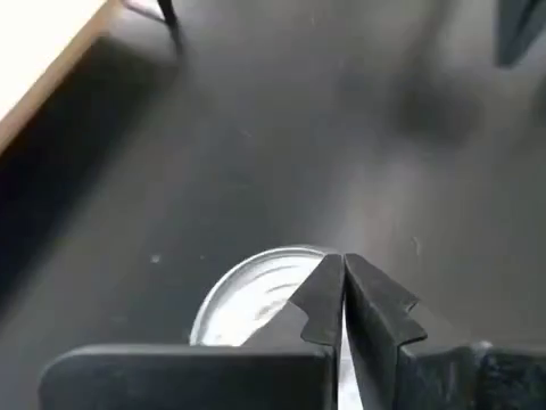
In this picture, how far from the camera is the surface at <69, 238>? roughly 20.9 cm
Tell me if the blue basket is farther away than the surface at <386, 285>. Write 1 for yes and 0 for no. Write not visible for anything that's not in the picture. not visible
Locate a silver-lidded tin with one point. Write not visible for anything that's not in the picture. <248, 302>
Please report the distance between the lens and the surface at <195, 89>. roughly 23.4 cm
